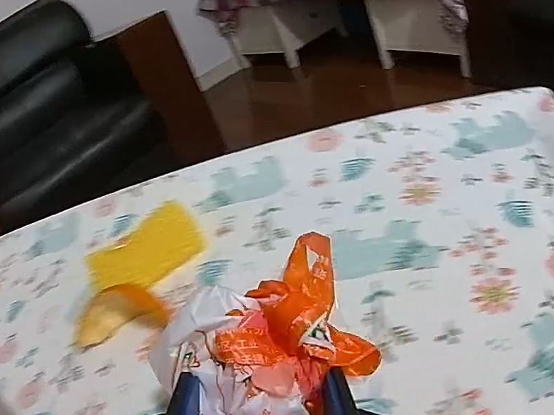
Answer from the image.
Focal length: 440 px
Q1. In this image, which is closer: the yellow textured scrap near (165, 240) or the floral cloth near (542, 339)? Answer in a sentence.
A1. The closer one is the floral cloth.

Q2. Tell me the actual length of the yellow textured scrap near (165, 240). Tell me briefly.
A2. About 8.0 cm.

